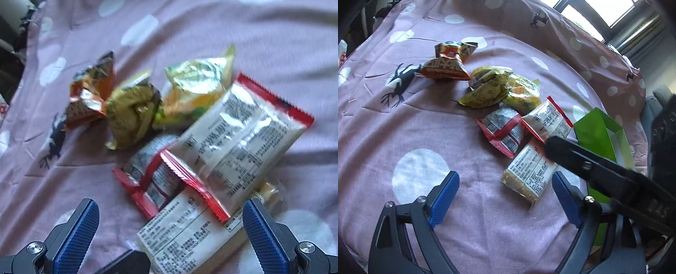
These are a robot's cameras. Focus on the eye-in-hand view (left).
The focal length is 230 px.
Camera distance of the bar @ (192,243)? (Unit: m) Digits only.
0.139

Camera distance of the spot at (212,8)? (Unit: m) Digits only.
0.282

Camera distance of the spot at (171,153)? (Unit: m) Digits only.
0.172

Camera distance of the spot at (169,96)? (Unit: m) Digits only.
0.205

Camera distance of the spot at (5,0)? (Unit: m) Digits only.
0.735

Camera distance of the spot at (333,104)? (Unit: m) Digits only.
0.156

